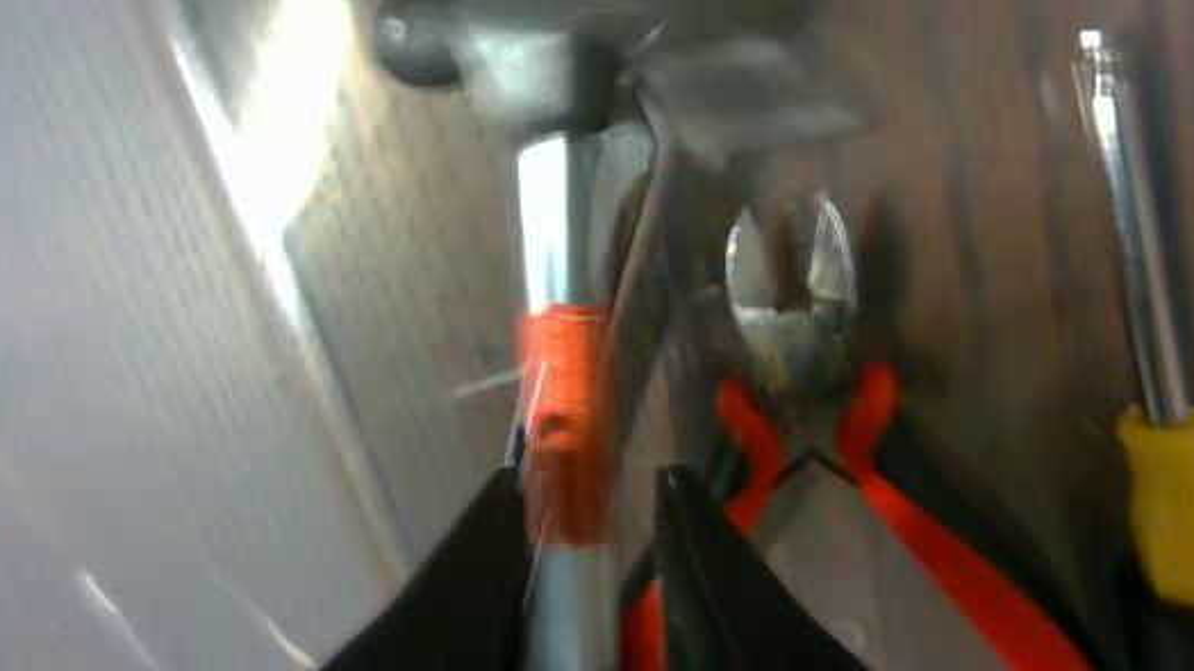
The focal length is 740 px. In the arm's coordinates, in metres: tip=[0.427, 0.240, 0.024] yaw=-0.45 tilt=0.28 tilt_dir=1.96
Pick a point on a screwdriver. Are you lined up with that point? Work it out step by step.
Screwdriver: at (1190, 535)
Spot straight below the gripper: (627, 420)
Offset right in the picture: about 0.076 m
Offset up in the picture: about 0.000 m
Picture right, in the arm's axes = (cos(yaw), sin(yaw)) = (cos(-0.45), sin(-0.45)) = (0.900, -0.435)
Picture up, in the arm's axes = (-sin(yaw), cos(yaw)) = (0.435, 0.900)
Move = offset right * picture right + offset up * picture up = 0.076 * (0.900, -0.435) + 0.000 * (0.435, 0.900) = (0.068, -0.033) m
New position = tip + move = (0.427, 0.240) + (0.068, -0.033) = (0.495, 0.207) m
Length of the move = sqrt(0.068^2 + (-0.033)^2) = 0.076 m
Lined up (within 0.02 m)? 0.076 >= 0.02, so no
